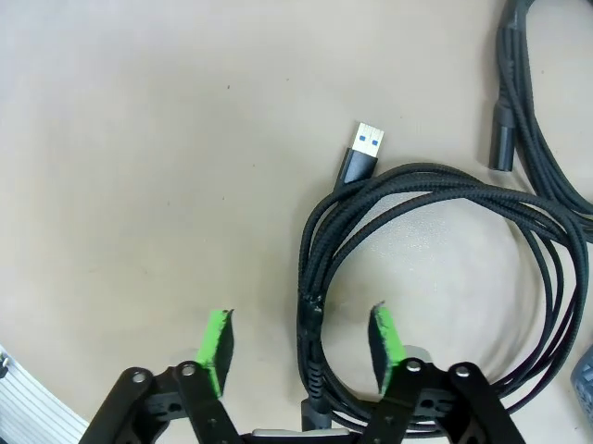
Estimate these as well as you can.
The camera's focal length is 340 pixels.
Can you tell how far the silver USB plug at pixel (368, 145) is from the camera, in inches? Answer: 6 in
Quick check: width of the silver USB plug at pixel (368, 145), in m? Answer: 0.01 m
